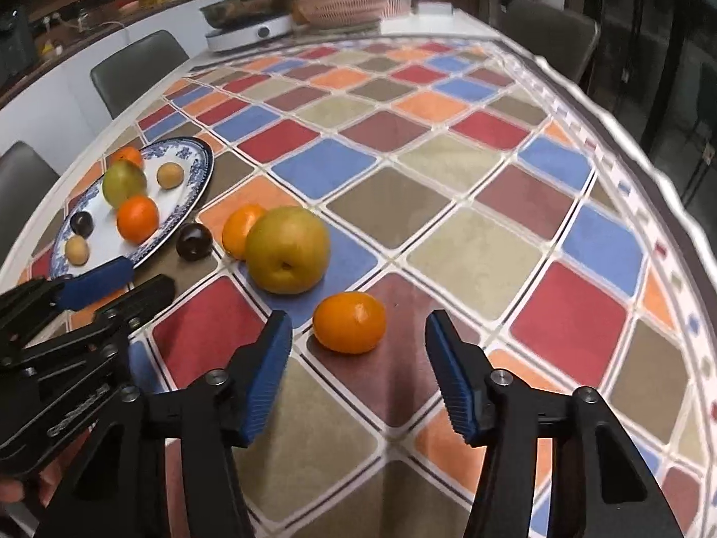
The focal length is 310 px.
**Question:** If a hand at the photo's centre retreats from the blue-patterned plate at pixel x=198, y=168, does it go left or right?
**Answer:** Right

**Question:** If this image were displayed mirrored, would the part of the blue-patterned plate at pixel x=198, y=168 show up on the right or left half?
**Answer:** Right

